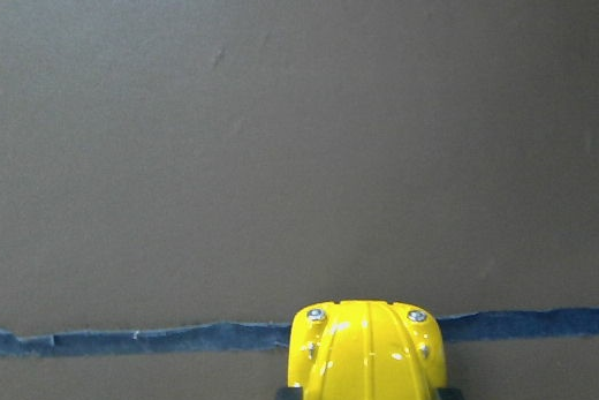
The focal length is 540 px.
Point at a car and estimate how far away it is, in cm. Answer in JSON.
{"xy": [358, 353], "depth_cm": 14.2}
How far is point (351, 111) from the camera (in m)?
0.214
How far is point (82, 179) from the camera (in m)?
0.194
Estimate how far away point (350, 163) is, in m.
0.207
